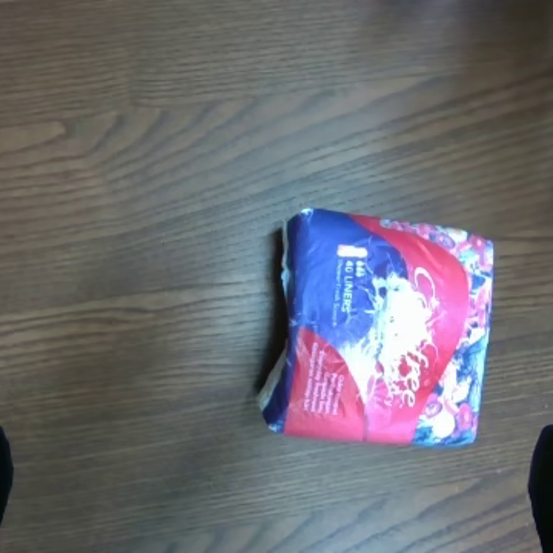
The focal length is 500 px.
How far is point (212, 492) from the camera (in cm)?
32.9
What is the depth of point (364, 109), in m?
0.354
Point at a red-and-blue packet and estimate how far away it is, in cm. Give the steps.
Location: (377, 375)
Edges: (364, 439), (395, 221)
Apparent size = √((395 - 364)² + (439 - 221)²) = 220 px
Actual size ≈ 12.8 cm
Depth = focal length · actual size / apparent size = 500 · 12.8 / 220 = 29.1 cm
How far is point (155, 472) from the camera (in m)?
0.326
